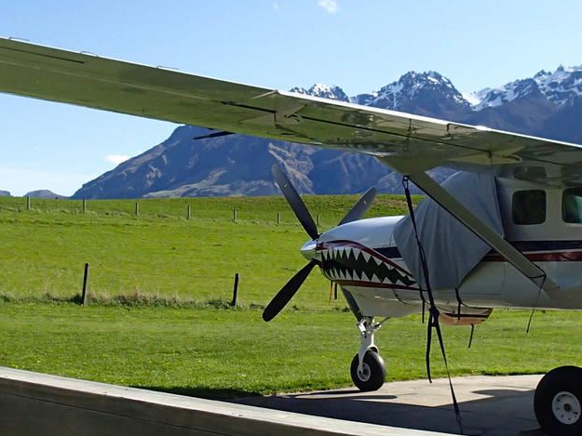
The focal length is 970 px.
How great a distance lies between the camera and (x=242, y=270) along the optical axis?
43.1 metres

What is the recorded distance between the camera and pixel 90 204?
7738 centimetres

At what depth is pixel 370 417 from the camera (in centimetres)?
1031

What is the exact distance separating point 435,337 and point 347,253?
8.63 metres

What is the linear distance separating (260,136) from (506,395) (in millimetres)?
5375

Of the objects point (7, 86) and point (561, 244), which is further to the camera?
point (561, 244)

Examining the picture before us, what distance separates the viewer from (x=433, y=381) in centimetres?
1355

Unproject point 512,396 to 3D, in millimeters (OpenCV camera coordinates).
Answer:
(2798, 2258, 12044)

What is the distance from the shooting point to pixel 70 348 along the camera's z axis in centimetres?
1630

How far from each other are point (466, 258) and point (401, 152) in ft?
8.76

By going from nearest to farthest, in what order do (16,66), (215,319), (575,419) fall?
(16,66), (575,419), (215,319)

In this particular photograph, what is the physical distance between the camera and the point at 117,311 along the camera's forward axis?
2862cm

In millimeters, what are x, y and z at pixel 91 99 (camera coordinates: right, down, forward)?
(-1512, -884, 7487)

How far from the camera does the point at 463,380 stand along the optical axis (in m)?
13.6

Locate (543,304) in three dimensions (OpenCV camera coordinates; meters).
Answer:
(2.94, 1.02, 11.24)

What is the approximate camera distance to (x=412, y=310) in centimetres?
1288

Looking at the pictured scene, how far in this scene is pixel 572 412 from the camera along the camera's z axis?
29.9 feet

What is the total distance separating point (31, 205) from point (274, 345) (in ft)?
178

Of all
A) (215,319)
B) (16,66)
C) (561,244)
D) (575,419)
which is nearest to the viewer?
(16,66)

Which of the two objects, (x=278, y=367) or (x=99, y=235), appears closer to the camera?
(x=278, y=367)

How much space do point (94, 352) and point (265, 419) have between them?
1351 cm

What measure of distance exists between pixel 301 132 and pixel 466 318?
476cm

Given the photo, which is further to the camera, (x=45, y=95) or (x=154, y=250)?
(x=154, y=250)
